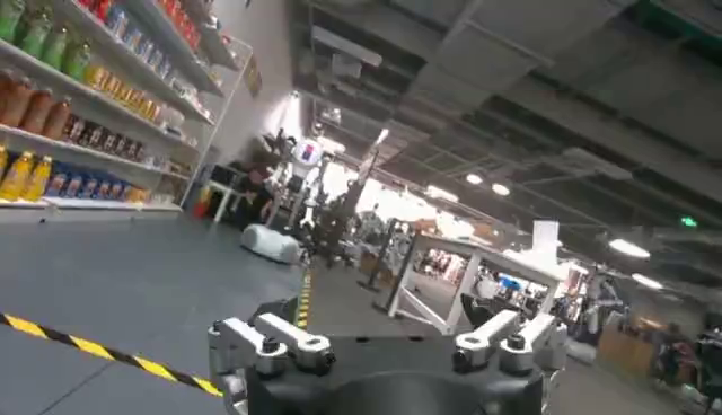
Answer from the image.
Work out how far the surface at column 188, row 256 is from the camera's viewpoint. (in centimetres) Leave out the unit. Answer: 253
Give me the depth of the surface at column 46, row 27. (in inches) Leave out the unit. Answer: 59
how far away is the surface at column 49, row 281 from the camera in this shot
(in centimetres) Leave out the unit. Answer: 130
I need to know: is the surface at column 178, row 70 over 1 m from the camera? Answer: yes
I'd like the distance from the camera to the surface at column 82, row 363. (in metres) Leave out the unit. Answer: 0.94
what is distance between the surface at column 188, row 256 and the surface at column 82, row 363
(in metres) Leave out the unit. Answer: 1.67
